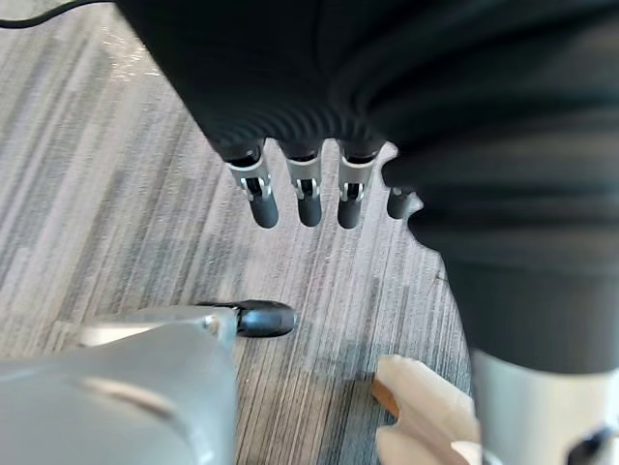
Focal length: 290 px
* **shallower of the point at (x=58, y=159) and the point at (x=95, y=362):** point at (x=95, y=362)
* **the point at (x=342, y=404) range from camera (inches):** 22.0
* **Euclidean the point at (x=48, y=100)–the point at (x=87, y=166) (inches):** 6.0
* **Euclidean distance the point at (x=342, y=404) to the point at (x=27, y=356) (inches):** 21.8
* **the point at (x=48, y=100) camera range (inches):** 21.7
* **the point at (x=323, y=438) depth value (inches):** 21.4
